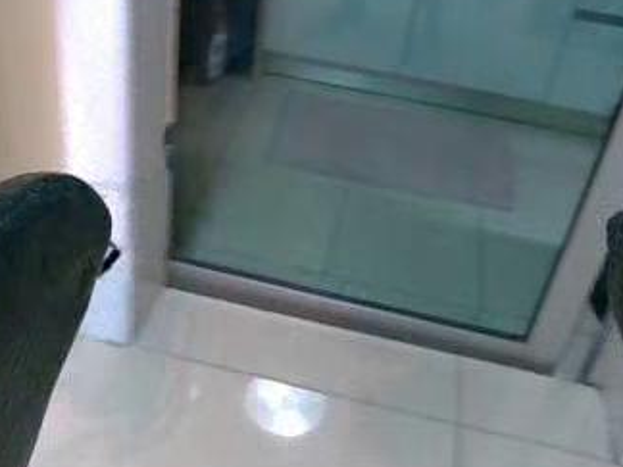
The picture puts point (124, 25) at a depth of 801 mm.
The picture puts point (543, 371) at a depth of 1100 mm.
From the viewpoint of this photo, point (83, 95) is 852 mm away.
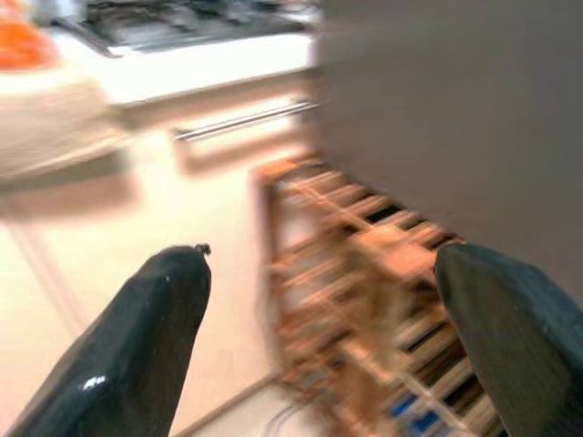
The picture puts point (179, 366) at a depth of 79 mm.
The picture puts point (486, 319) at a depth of 80 mm.
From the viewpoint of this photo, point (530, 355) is 67 mm away.
